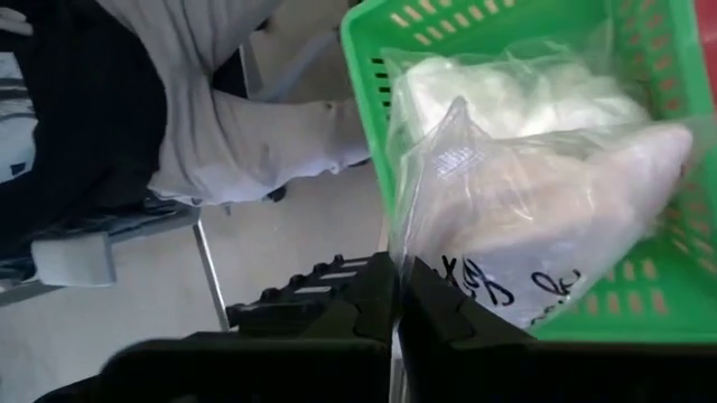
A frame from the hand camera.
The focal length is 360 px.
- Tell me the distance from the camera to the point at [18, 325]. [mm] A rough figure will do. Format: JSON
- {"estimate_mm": 2902}
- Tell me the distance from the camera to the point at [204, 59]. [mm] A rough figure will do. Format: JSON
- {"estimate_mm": 689}
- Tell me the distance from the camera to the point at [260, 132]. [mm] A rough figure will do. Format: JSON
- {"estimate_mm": 628}
